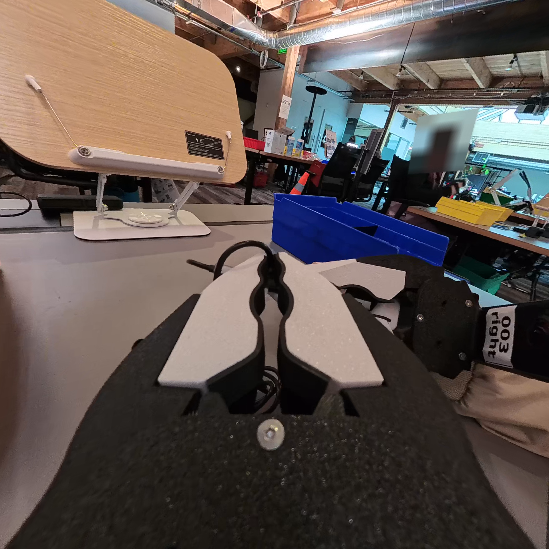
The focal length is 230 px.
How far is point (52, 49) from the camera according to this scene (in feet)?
0.932

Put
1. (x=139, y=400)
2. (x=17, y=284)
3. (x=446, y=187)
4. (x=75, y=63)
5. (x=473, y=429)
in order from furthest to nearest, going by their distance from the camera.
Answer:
1. (x=446, y=187)
2. (x=75, y=63)
3. (x=17, y=284)
4. (x=473, y=429)
5. (x=139, y=400)

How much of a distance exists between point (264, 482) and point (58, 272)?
36.1 centimetres

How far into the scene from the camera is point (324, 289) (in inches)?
3.85

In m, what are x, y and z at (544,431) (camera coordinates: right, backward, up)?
(0.222, -0.190, -0.129)

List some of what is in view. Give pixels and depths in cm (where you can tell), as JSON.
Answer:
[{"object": "black usb-c cable", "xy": [237, 248]}, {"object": "grey table", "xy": [89, 297], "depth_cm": 25.8}, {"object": "blue bin", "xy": [341, 237], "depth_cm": 36.8}, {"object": "wooden book stand", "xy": [119, 104], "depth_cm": 32.9}]

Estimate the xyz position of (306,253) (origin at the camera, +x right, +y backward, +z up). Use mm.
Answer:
(61, -446, 41)

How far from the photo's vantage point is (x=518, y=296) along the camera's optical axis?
238.9 centimetres

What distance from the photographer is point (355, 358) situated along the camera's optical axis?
0.069m

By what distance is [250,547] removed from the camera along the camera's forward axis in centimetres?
3.6

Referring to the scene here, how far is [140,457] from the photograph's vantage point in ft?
0.150

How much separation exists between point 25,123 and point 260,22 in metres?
6.818

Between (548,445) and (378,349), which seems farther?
(548,445)

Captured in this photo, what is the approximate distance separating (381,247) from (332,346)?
28.5 cm

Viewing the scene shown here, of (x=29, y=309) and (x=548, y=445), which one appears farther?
(x=29, y=309)

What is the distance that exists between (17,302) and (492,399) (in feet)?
1.490

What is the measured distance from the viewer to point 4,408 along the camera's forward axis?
0.154 m

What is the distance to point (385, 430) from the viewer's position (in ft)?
0.163
